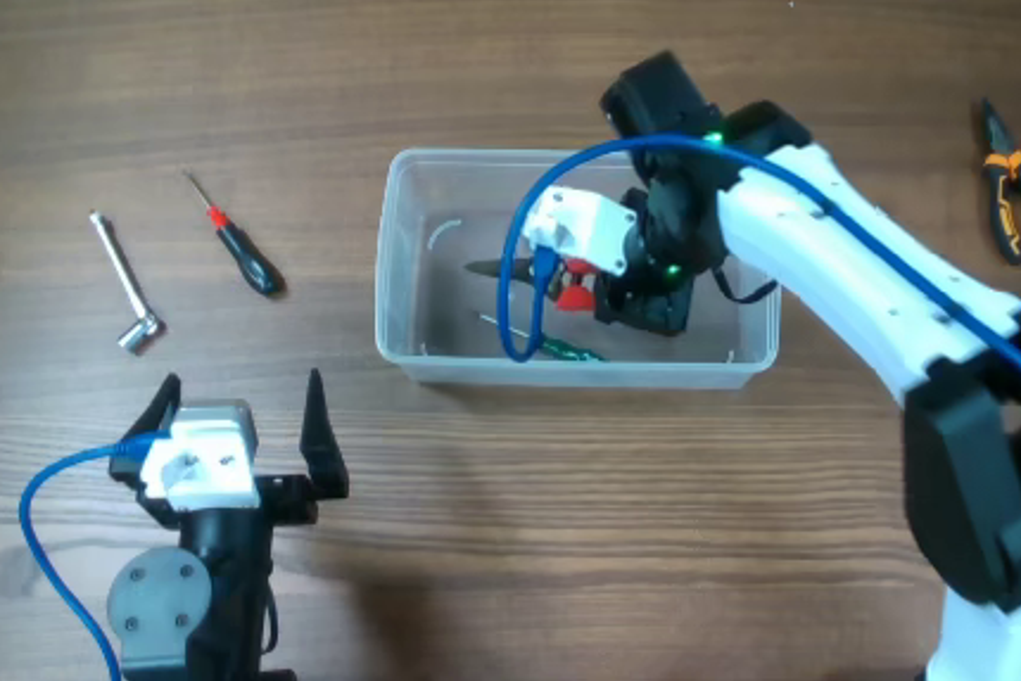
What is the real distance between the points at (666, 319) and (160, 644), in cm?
39.1
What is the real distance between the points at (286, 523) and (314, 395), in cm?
8.9
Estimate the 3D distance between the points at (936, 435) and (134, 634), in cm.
42.0
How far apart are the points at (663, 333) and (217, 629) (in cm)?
35.8
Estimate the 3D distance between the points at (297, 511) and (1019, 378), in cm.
45.1
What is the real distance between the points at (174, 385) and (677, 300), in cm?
36.0
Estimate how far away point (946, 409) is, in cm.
46.1
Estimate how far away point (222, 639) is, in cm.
61.2
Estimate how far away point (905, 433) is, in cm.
49.2
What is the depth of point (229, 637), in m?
0.620
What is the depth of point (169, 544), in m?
0.598
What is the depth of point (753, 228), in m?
0.593
